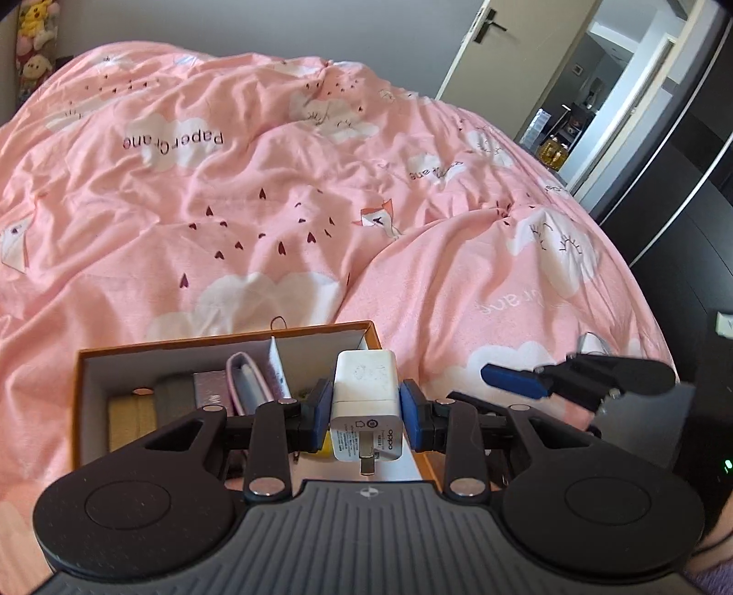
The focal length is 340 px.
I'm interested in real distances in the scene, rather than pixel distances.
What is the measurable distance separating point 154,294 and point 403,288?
0.803 ft

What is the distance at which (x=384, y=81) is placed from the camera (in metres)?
0.926

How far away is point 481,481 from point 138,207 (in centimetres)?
42.0

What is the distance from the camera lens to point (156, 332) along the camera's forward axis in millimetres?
252

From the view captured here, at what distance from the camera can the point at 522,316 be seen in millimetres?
301

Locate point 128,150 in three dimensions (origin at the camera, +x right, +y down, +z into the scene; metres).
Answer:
(-0.344, -0.222, 0.364)

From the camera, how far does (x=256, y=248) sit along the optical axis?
0.353 meters

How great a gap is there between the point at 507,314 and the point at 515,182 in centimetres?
54.8

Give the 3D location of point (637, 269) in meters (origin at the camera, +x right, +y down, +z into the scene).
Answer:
(1.475, -0.197, 1.447)

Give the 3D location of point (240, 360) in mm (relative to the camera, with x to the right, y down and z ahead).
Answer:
(-83, 36, 209)

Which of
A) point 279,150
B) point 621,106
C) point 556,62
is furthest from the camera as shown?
point 621,106

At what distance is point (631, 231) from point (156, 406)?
2.096 meters

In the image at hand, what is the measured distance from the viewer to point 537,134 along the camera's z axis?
3466 millimetres

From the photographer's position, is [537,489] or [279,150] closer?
[537,489]

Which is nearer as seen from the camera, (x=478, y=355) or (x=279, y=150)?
(x=478, y=355)

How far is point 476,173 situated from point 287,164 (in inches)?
15.61

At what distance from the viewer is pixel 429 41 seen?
1.481 metres

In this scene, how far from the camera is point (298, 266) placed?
35.1cm

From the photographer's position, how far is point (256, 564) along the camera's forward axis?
0.130ft

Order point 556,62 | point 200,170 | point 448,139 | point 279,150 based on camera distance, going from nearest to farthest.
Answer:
point 200,170
point 279,150
point 448,139
point 556,62

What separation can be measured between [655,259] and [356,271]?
71.20 inches

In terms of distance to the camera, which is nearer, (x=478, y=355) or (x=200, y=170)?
(x=478, y=355)

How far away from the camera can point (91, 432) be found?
0.154 meters
